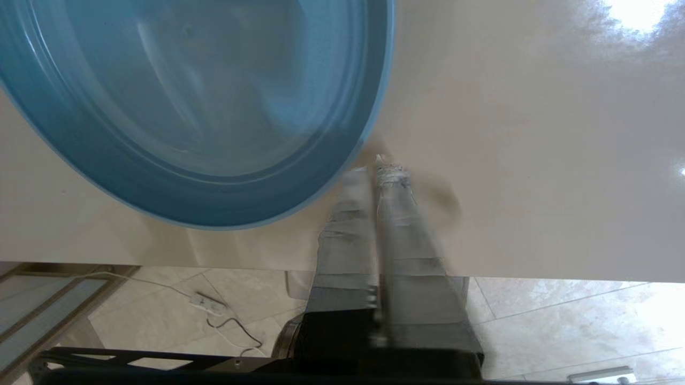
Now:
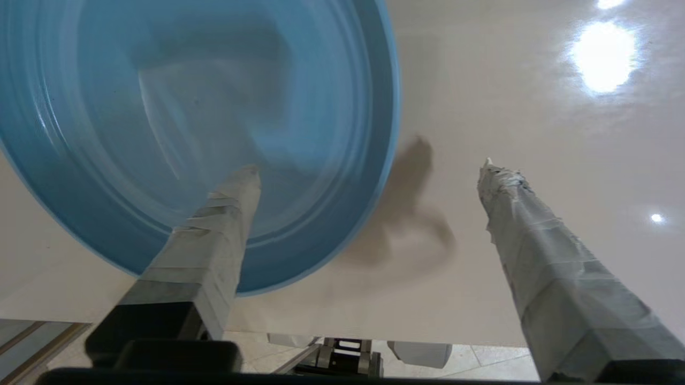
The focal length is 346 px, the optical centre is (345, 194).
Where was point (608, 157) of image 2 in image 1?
[626, 66]
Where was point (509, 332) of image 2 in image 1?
[515, 261]
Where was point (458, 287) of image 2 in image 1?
[462, 216]
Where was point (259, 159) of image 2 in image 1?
[257, 90]
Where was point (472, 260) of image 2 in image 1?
[477, 186]
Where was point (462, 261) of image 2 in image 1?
[467, 188]
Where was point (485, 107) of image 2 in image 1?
[490, 16]
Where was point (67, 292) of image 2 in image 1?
[85, 233]
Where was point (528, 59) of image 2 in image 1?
out of view
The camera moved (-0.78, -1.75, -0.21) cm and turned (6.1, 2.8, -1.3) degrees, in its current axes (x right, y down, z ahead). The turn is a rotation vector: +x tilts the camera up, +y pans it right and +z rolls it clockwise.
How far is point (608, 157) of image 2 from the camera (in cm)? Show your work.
Match in image 1: (626, 66)
Lens distortion: small
Corrected for the turn = (626, 66) rotated by (-6.1, -2.8, 1.3) degrees = (593, 116)
Parallax in y = 116 - 157 = -41 px
Pixels from centre = 116 - 194 = -78 px
Depth = (focal length · move down - pixels from centre · move ahead) / parallax = (346 · (-1.75) - (-78) · (-0.21)) / (-41) = (-605.5 - 16.38) / (-41) = -621.88 / (-41) = 15.2 cm
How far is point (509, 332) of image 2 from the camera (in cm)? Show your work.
Match in image 1: (515, 261)
Lens distortion: small
Corrected for the turn = (515, 261) rotated by (-6.1, -2.8, 1.3) degrees = (497, 302)
Parallax in y = 302 - 332 = -30 px
Pixels from centre = 302 - 194 = 108 px
Depth = (focal length · move down - pixels from centre · move ahead) / parallax = (346 · (-1.75) - 108 · (-0.21)) / (-30) = (-605.5 - (-22.68)) / (-30) = -582.82 / (-30) = 19.4 cm
